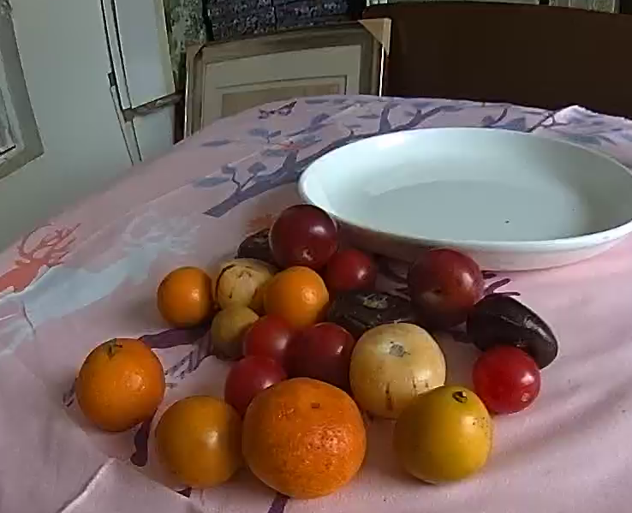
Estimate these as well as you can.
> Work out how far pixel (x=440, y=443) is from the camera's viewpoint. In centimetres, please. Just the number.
17.3
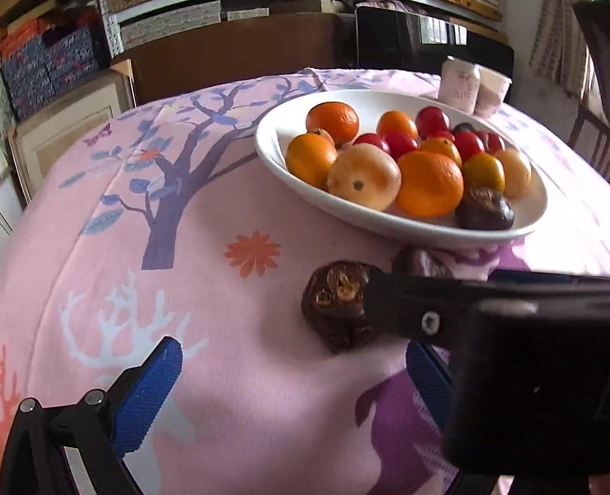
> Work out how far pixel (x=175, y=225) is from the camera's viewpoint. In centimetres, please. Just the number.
17.9
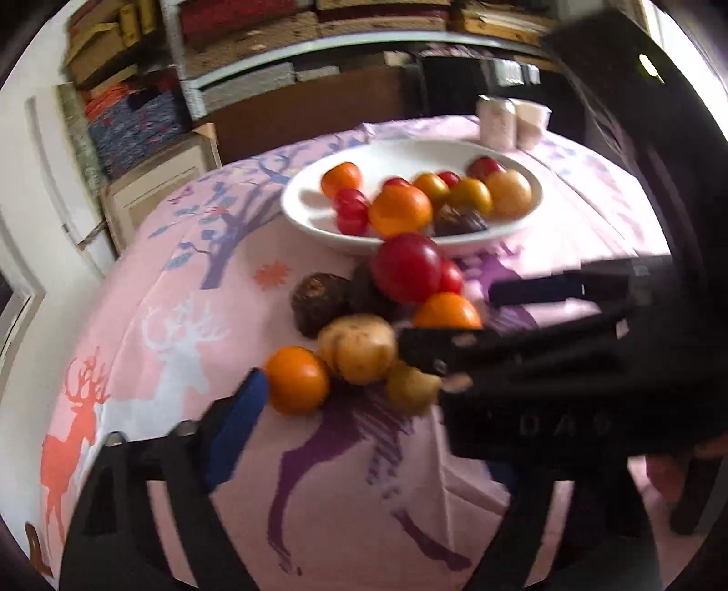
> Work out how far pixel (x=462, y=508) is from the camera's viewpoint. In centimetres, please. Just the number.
9.4
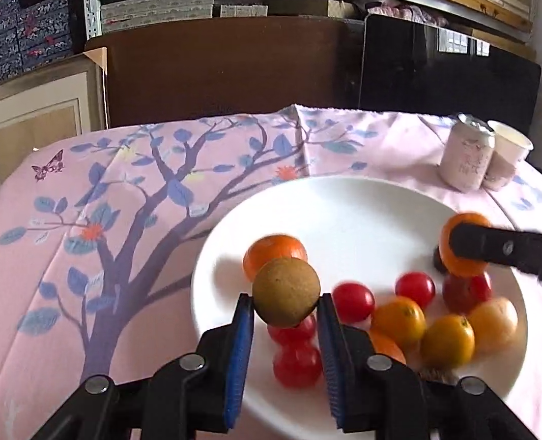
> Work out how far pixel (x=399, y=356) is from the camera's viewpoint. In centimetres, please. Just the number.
14.6
